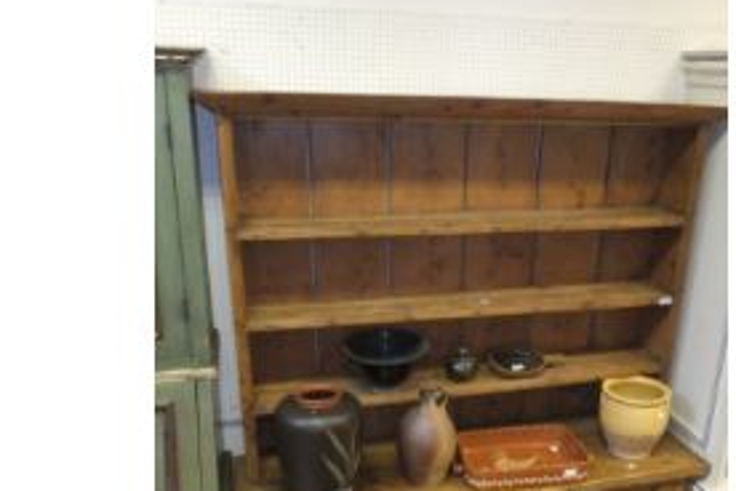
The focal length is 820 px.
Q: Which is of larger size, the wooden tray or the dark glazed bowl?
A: the wooden tray
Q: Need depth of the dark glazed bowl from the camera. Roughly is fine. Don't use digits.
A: two hundred seventy-three centimetres
